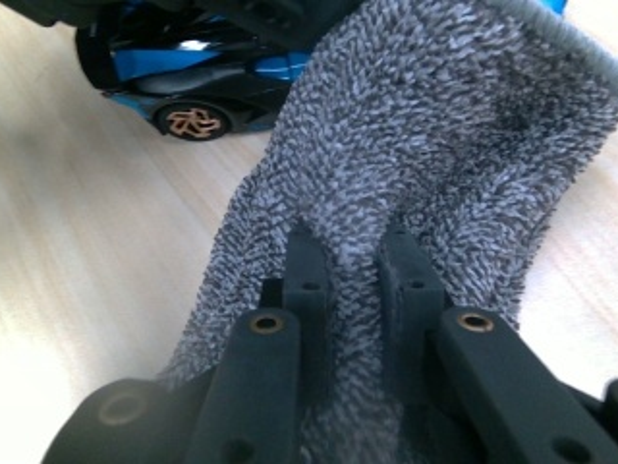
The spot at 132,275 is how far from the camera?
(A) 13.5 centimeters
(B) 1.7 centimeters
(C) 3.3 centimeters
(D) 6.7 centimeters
(A)
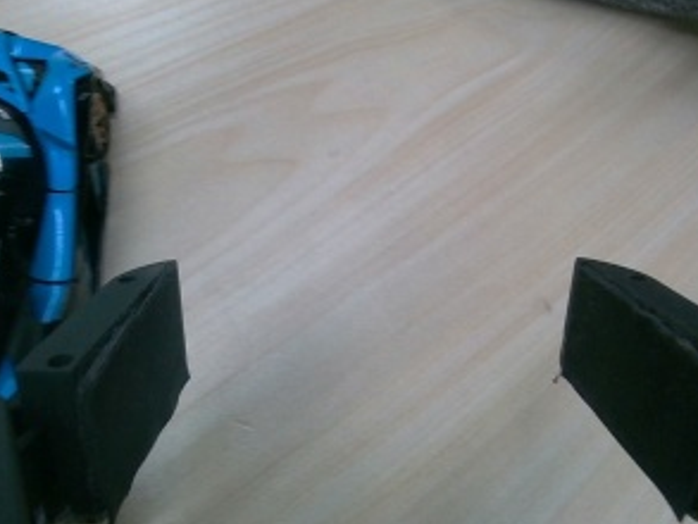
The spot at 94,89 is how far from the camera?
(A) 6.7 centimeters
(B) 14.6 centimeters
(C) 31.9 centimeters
(B)
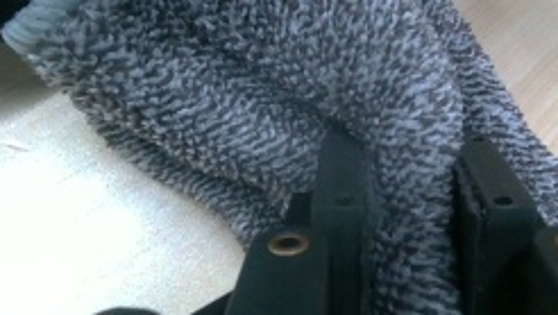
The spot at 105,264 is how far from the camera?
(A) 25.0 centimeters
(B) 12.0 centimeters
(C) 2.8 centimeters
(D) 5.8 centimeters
(B)
